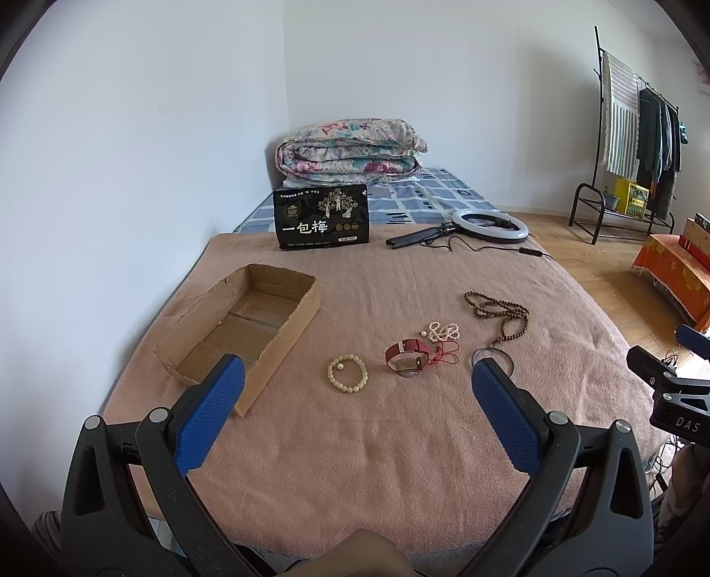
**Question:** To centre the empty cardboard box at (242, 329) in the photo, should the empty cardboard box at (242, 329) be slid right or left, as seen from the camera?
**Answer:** right

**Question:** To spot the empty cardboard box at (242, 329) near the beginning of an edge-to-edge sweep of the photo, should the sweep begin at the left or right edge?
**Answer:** left

